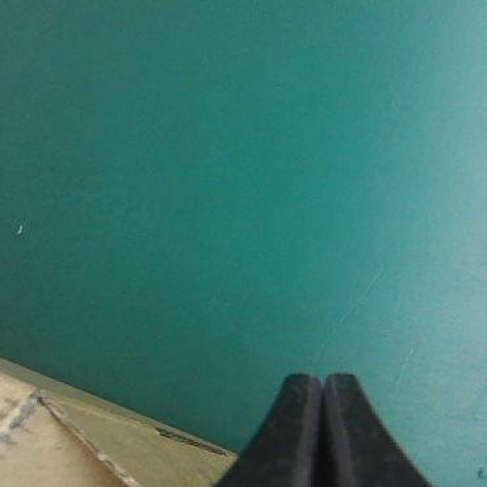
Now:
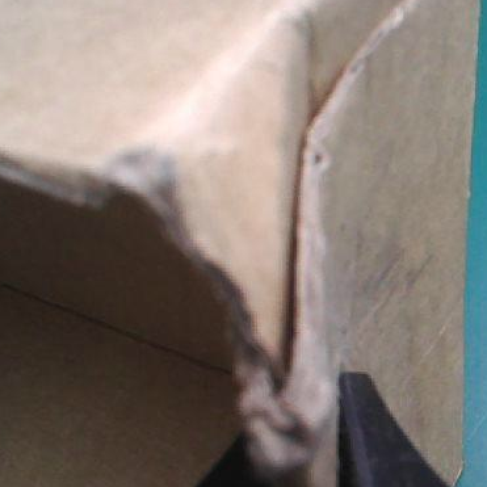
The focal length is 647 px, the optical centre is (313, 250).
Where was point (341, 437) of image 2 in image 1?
on the gripper
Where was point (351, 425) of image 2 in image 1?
on the gripper
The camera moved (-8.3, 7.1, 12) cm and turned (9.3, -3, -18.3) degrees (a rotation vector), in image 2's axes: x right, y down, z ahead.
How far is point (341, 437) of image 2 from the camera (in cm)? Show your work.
Same point in image 1: it moves with the camera, so can't triangulate
Depth by eye ≈ 9.6 cm
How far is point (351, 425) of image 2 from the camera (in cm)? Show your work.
Same point in image 1: it moves with the camera, so can't triangulate
Depth by eye ≈ 9.7 cm
